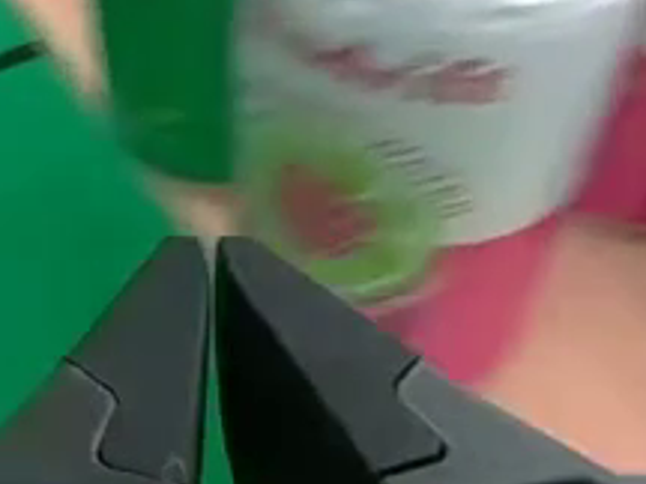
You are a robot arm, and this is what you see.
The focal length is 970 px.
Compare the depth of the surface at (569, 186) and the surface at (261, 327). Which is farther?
the surface at (569, 186)
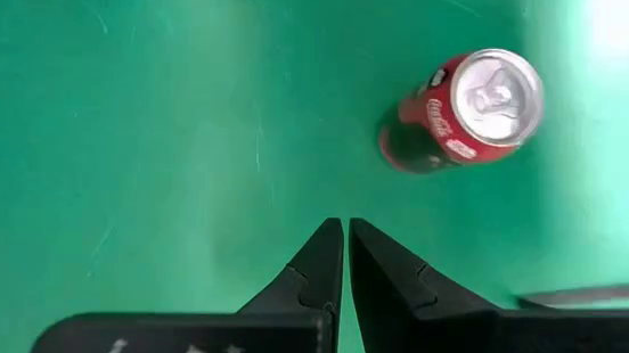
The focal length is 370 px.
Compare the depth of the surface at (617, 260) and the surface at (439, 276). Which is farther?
the surface at (617, 260)
